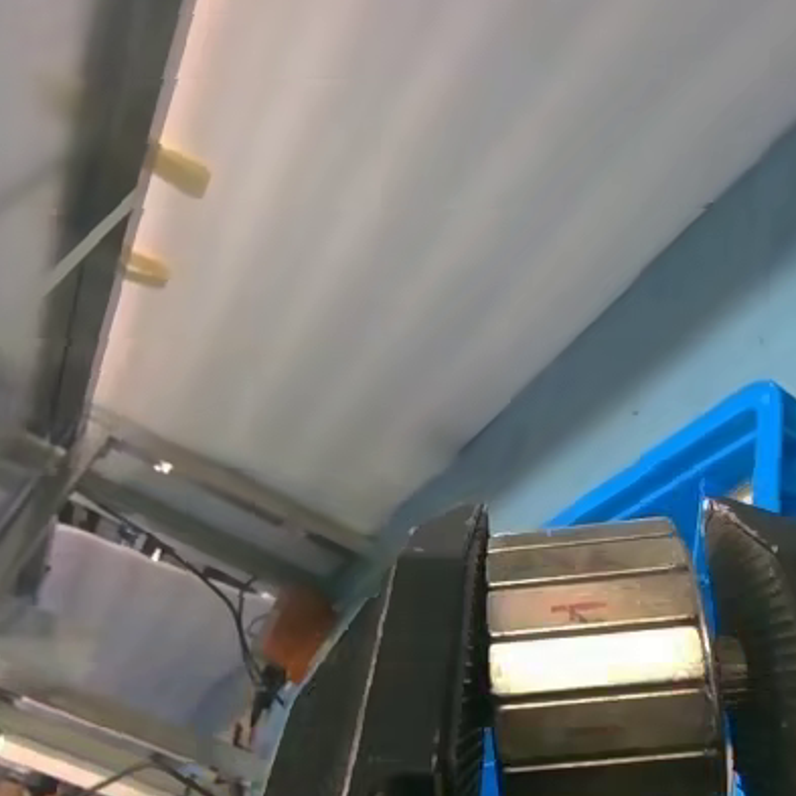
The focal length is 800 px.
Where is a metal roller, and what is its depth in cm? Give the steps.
Pixel: (606, 709)
Edges: (495, 707), (716, 682)
Apparent span = √((716 - 495)² + (707 - 682)²) = 222 px
Physical span ≈ 2.2 cm
Depth = focal length × physical span / apparent span = 800 × 2.2 / 222 = 7.9 cm
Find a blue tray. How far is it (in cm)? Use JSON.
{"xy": [709, 456], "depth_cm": 37.8}
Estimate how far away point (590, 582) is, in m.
0.087
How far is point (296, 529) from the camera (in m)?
1.092
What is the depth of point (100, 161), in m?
0.619
